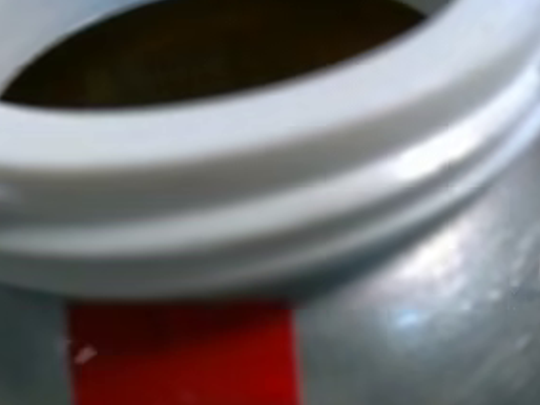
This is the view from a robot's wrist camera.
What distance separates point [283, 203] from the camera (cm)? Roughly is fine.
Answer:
6cm
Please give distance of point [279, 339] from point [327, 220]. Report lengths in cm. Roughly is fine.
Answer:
1cm
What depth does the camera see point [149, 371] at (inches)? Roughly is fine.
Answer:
2in
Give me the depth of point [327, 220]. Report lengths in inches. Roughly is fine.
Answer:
2in
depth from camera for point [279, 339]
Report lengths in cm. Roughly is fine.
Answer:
6cm
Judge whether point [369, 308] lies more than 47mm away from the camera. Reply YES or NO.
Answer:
YES
